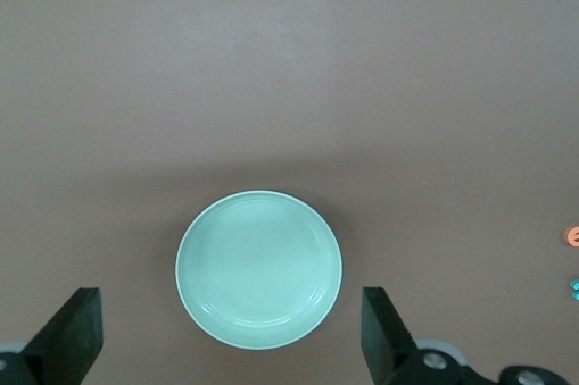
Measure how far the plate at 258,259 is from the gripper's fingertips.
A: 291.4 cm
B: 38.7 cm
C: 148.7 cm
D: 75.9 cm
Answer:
B: 38.7 cm
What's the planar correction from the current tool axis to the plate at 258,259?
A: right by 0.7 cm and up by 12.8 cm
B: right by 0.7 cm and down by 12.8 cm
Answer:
B: right by 0.7 cm and down by 12.8 cm
